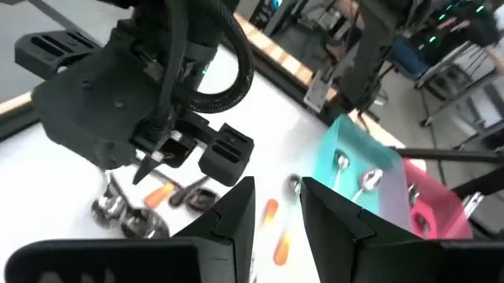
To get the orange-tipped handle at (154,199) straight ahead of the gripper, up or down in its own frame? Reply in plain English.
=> Move down.
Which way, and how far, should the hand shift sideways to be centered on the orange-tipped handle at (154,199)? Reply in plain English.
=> Should be 0.138 meters left.
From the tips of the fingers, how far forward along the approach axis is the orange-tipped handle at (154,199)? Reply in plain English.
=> Roughly 0.184 meters.
